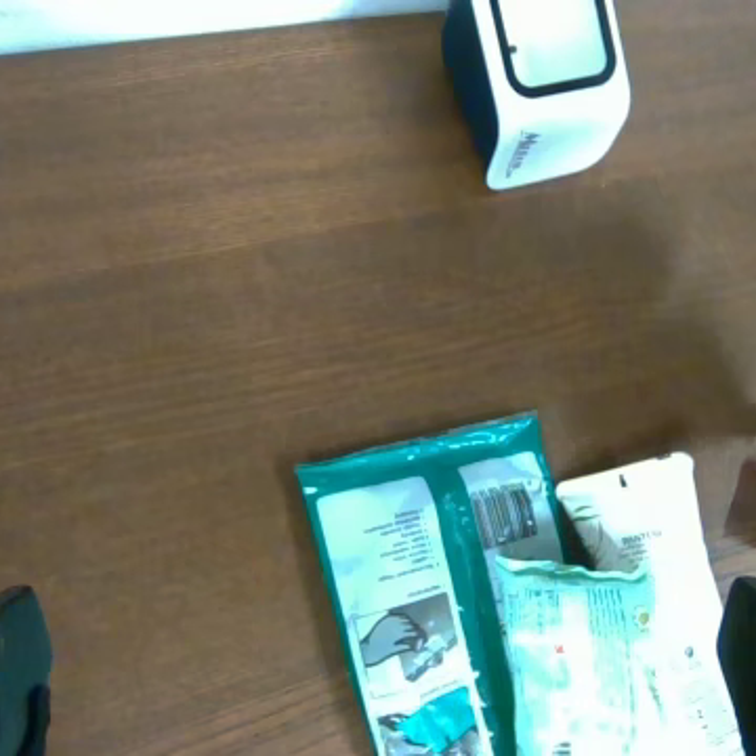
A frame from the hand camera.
Would turning the camera left swing it toward or away from the barcode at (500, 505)?
away from
Would it be wrong to say the barcode is in the right half of the picture?
no
